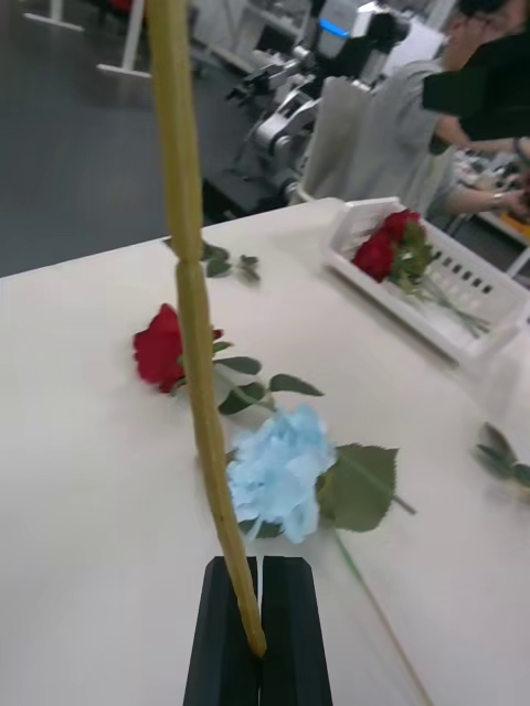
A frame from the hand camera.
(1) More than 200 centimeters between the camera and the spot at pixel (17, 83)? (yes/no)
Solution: Yes.
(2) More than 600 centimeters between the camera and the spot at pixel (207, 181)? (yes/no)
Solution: No.
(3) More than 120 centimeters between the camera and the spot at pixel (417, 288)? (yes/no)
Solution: No.
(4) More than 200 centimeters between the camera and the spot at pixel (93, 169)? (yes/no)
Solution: Yes.
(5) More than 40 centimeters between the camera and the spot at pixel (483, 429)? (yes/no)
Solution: Yes.
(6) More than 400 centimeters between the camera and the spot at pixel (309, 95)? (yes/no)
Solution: No.
